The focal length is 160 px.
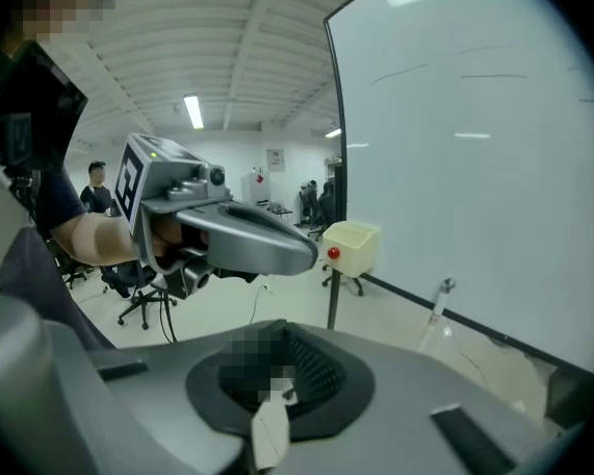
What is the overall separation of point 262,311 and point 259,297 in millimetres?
242

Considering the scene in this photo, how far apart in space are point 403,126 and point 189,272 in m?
0.442

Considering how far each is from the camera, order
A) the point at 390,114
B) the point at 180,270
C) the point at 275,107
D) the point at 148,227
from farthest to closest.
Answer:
the point at 275,107 → the point at 390,114 → the point at 180,270 → the point at 148,227

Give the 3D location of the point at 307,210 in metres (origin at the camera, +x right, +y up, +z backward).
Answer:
(0.293, 0.742, -4.332)

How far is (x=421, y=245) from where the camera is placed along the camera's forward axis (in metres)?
0.296

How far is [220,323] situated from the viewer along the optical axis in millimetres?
1273

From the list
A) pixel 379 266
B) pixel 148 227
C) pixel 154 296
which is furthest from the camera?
pixel 154 296

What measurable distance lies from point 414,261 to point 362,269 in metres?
0.125

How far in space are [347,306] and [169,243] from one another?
163.9cm

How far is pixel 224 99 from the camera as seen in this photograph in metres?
2.188

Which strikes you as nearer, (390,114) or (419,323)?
(390,114)

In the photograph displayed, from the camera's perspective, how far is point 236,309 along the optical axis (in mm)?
1469

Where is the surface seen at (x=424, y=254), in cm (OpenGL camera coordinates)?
(28.0, -3.8, -29.3)

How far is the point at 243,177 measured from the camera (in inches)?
141.61

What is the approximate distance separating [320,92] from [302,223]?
332.0 cm

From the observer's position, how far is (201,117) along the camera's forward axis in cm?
210.8

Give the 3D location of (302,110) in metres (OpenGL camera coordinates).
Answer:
(0.158, 2.805, -2.915)

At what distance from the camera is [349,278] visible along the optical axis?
76.41 inches

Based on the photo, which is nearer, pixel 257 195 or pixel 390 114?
pixel 390 114

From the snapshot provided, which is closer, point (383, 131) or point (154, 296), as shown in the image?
point (383, 131)

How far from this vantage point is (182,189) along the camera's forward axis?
0.346ft

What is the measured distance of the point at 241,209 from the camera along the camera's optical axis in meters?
0.141

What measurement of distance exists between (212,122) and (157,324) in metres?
4.271
